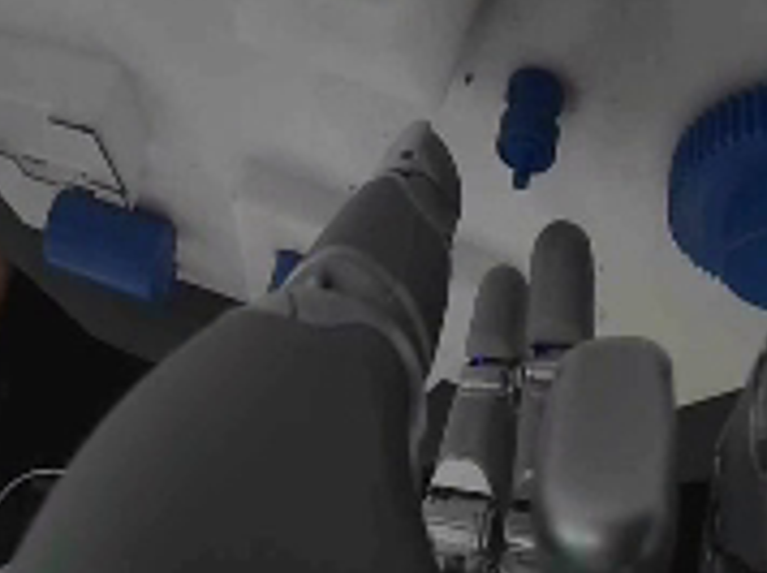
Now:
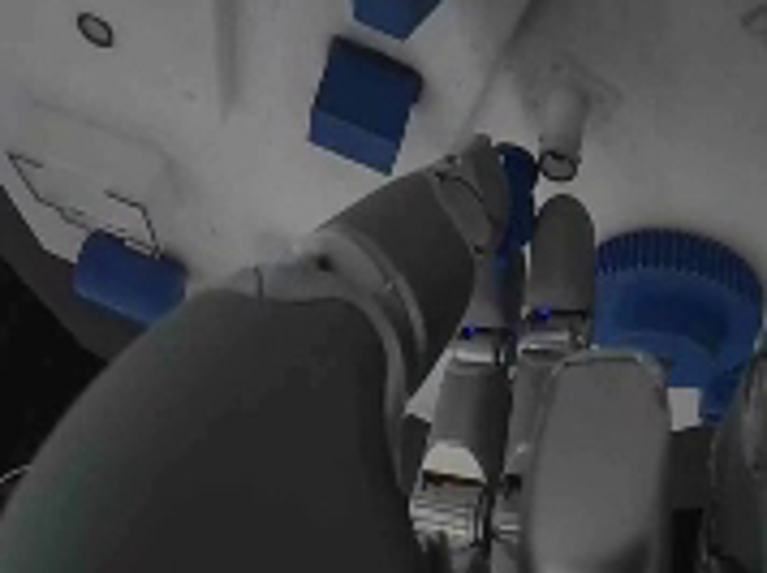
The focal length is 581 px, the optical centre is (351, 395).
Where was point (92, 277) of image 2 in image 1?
[68, 244]
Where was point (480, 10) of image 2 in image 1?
out of view
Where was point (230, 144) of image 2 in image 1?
[193, 27]
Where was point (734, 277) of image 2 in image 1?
out of view
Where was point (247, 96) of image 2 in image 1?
out of view
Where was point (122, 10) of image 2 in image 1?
out of view
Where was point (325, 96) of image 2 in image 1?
out of view
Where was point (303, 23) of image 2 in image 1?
out of view
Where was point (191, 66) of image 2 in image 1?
out of view
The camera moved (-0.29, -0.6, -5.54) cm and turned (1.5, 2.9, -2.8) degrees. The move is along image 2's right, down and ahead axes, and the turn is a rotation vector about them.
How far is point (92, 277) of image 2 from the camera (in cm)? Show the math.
In image 1: (68, 244)
Lens distortion: too large to triangulate
Depth ≈ 30.4 cm
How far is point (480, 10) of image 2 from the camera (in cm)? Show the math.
In image 1: out of view, so can't triangulate
Depth ≈ 10.6 cm
